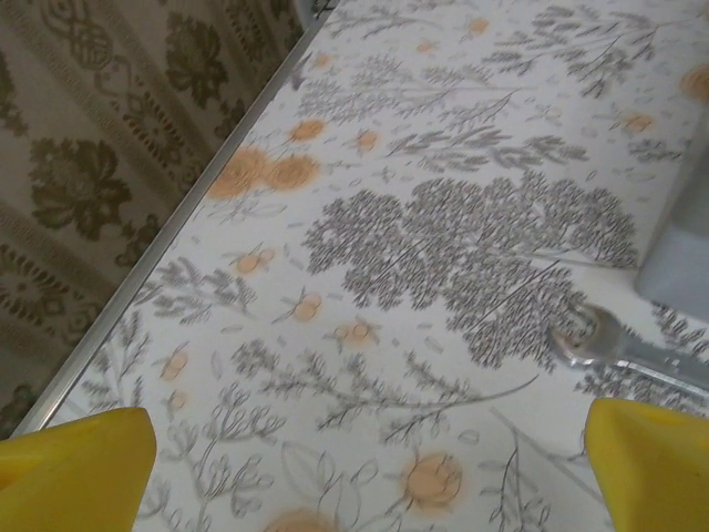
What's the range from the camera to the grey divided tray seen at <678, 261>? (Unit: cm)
14.6cm
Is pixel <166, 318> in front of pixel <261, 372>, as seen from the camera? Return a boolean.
False
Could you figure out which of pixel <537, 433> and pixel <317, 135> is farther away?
Pixel <317, 135>
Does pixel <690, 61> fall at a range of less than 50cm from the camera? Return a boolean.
True
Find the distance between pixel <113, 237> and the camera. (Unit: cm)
30.4cm
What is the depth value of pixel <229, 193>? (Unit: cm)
26.7cm
